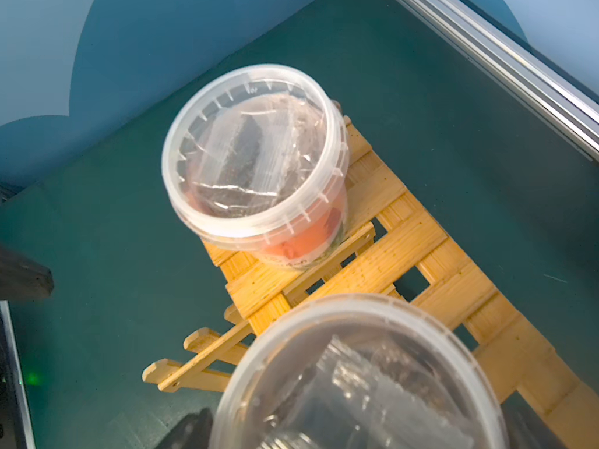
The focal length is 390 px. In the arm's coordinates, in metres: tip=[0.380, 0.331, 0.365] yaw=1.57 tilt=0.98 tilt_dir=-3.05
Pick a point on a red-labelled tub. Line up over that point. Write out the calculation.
Red-labelled tub: pixel (261, 171)
Spot straight below the gripper: (346, 438)
Offset right in the picture ≈ -0.032 m
Offset up in the picture ≈ 0.079 m
Picture right, in the arm's axes = (cos(yaw), sin(yaw)) = (cos(1.57), sin(1.57)) = (0.001, 1.000)
Picture up, in the arm's axes = (-sin(yaw), cos(yaw)) = (-1.000, 0.001)
Move = offset right * picture right + offset up * picture up = -0.032 * (0.001, 1.000) + 0.079 * (-1.000, 0.001) = (-0.079, -0.032) m
Goal = tip + move = (0.380, 0.331) + (-0.079, -0.032) = (0.301, 0.299) m
Length of the move = sqrt((-0.079)^2 + (-0.032)^2) = 0.085 m
Lined up before moving (within 0.02 m)? 0.085 >= 0.02, so no
